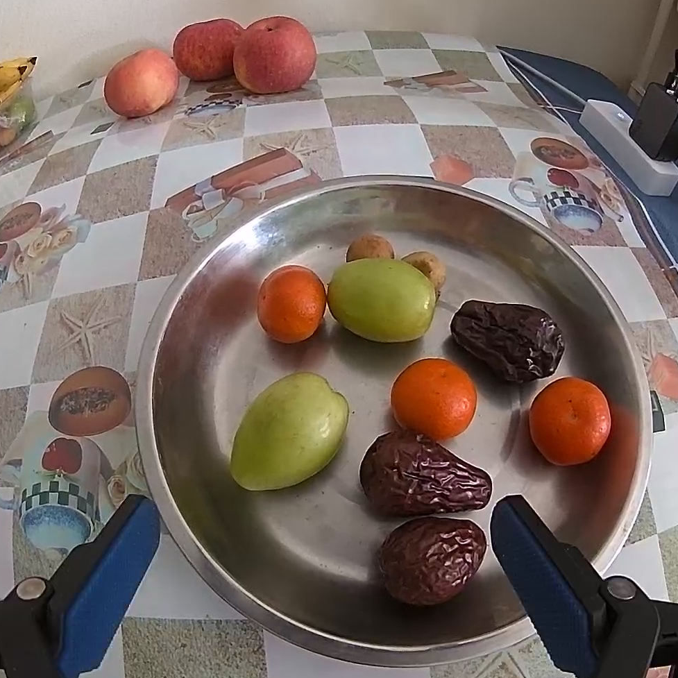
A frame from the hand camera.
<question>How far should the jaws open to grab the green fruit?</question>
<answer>0.049 m</answer>
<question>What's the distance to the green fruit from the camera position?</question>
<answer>0.183 m</answer>
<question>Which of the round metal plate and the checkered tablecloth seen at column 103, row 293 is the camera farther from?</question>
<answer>the checkered tablecloth</answer>
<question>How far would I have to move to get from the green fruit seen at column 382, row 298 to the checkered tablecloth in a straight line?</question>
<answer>0.169 m</answer>
